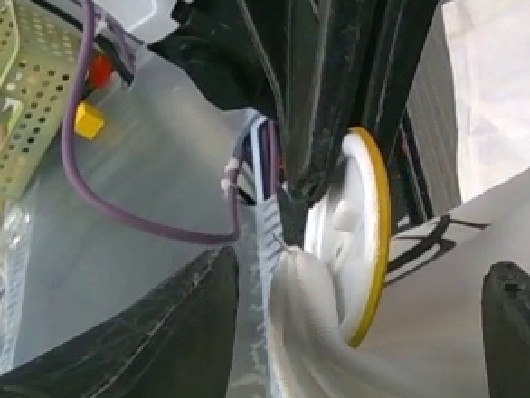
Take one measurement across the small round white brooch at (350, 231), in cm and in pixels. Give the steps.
Real span: about 3.3 cm
Endpoints: (336, 312), (368, 132)
Span in pixels = sqrt((368 - 336)^2 + (312 - 132)^2) = 183 px
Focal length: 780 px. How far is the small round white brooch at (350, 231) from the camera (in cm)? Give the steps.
Distance from the camera = focal length * real span / span in pixels = 780 * 3.3 / 183 = 14.1 cm
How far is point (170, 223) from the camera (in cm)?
66.7
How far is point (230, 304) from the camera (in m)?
0.137
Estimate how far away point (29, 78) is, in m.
0.834
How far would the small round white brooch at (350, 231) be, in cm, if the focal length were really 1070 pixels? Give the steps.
Distance from the camera = focal length * real span / span in pixels = 1070 * 3.3 / 183 = 19.3 cm
